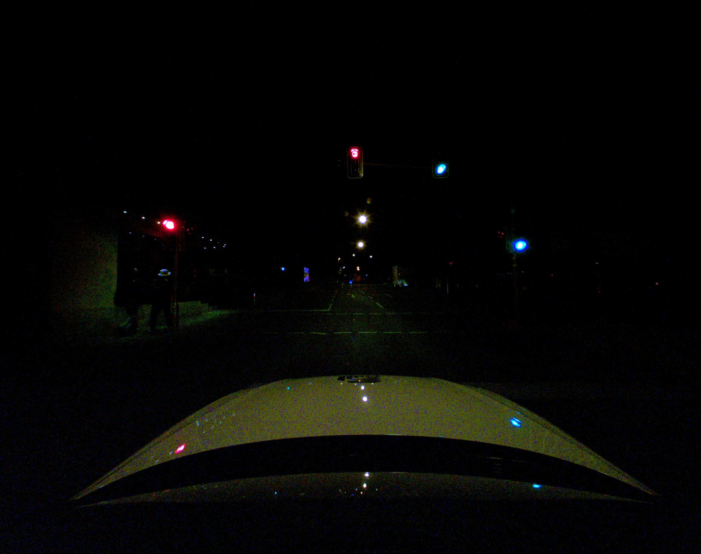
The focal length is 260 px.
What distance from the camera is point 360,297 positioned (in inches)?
820

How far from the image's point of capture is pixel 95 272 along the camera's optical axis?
6736 millimetres

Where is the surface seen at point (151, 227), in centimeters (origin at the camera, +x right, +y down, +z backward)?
(-664, -152, -851)

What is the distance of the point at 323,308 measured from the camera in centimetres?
1325

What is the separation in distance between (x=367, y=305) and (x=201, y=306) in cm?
810

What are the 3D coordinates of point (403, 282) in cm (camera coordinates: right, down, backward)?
(581, 77, -3152)

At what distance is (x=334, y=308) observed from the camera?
43.4ft

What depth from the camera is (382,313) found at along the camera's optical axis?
1118 centimetres

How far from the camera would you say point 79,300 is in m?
6.36

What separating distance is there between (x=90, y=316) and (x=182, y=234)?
2945 mm

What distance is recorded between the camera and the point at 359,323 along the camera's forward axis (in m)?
8.74

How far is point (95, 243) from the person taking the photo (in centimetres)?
675

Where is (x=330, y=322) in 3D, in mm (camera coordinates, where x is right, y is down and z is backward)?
(-882, 1619, -9228)

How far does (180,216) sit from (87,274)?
11.1ft

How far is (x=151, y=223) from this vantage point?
7811 millimetres

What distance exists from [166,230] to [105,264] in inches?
82.7

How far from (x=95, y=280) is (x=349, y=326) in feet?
22.4

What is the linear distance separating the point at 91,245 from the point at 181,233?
198 centimetres
